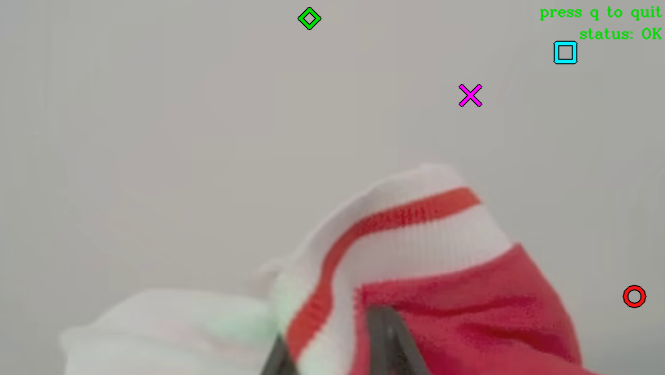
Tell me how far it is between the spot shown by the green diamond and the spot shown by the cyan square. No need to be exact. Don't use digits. seventeen centimetres
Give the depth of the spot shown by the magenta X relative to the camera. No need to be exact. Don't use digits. forty-four centimetres
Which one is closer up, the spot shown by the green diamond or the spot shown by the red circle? the spot shown by the green diamond
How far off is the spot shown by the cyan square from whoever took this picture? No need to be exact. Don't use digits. forty-two centimetres
